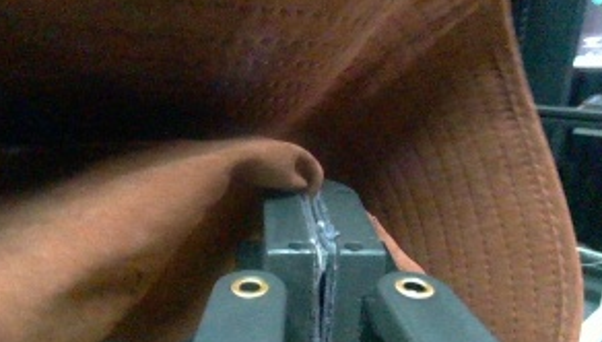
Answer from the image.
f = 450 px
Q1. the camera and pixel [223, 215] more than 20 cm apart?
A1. no

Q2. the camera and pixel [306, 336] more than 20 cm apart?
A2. no

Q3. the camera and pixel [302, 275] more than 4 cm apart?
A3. yes

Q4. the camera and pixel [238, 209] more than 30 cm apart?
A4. no

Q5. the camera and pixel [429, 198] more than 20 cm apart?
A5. no

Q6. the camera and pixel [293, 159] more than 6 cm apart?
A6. yes

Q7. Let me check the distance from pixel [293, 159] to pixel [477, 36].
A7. 7.4 cm

